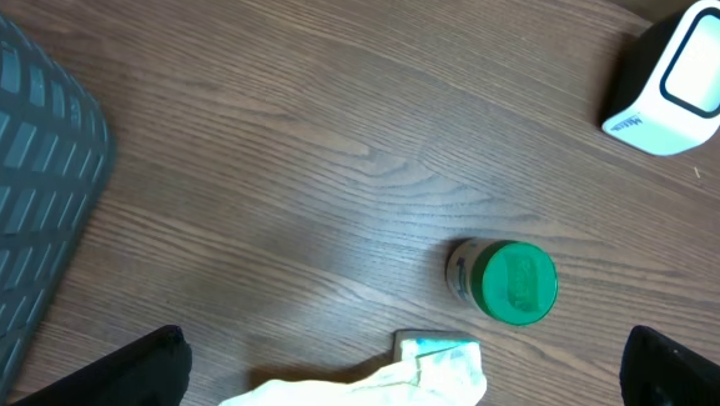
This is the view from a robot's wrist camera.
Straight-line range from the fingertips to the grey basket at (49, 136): 237 mm.
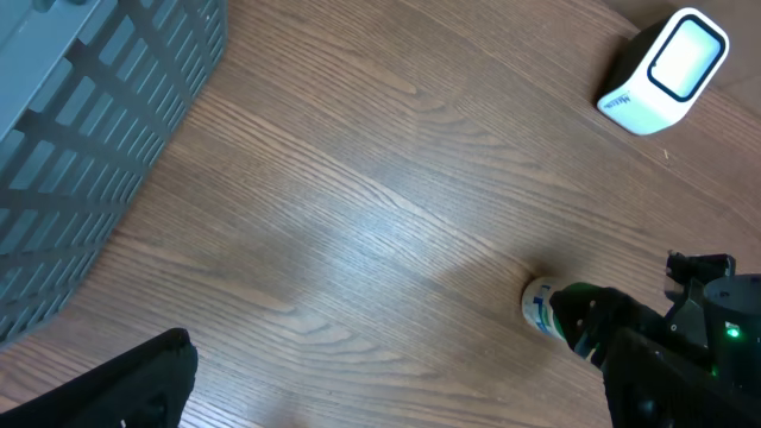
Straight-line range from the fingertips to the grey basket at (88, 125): 208 mm.
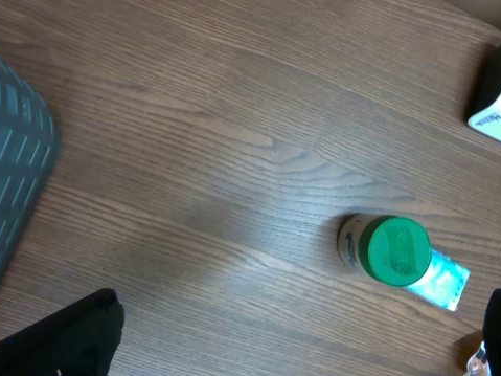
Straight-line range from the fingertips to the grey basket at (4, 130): 238 mm.
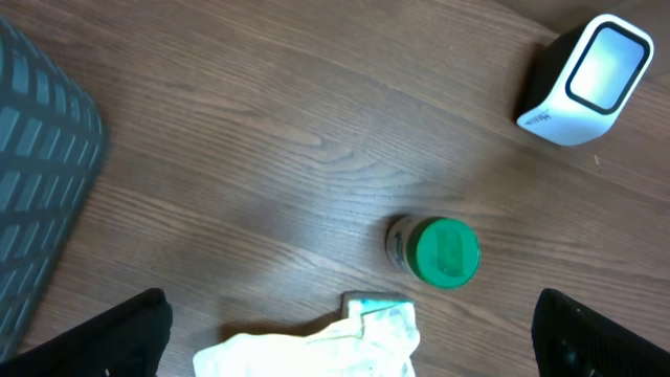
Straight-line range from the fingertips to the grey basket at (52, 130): 237 mm.
